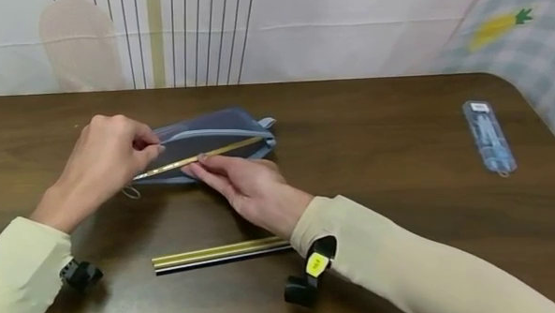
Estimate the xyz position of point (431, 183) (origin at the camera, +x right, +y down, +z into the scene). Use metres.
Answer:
(0.183, 0.037, 0.627)

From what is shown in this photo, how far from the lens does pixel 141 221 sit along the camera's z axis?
1.709ft

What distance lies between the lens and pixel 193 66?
25.15 inches

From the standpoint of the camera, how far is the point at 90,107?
0.616 m

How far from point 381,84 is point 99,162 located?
47.7cm

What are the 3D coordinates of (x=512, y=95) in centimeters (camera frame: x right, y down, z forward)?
(32.9, -10.1, 75.6)

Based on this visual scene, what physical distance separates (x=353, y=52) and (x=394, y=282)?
39.1 cm

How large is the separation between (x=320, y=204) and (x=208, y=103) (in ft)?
0.973

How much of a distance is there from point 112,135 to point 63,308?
0.211 meters

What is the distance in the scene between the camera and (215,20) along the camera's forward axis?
0.574 metres

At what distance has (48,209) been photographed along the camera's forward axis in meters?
0.374

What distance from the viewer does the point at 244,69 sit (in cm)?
67.1

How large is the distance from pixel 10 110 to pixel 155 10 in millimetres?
271

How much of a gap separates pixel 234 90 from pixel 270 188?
0.957ft

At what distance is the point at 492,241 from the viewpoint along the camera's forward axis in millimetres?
596

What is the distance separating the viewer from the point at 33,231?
35.6 cm

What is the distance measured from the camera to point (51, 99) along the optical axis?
24.11 inches

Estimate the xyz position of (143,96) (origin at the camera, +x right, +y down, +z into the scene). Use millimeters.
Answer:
(-201, -101, 648)
